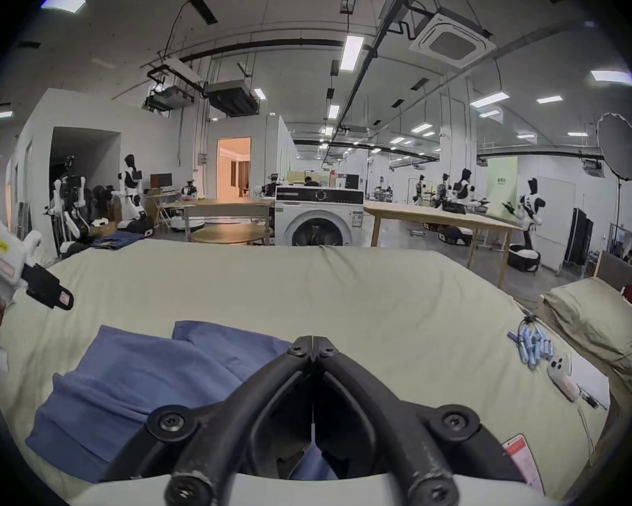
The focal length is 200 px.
Guess how far pixel 248,132 is from the lens. Answer in meters.
5.32
closer one? pixel 345,222 / pixel 276,115
pixel 345,222
Give the depth of pixel 255,175 relative to the camera. Answer in meters.
5.76
Estimate depth: pixel 181,100. Answer in meters.
3.70
Which one's nearer, pixel 485,234 or pixel 232,93?
pixel 485,234
Work out how far pixel 255,175 is from pixel 345,222. Answer in meters.
5.33
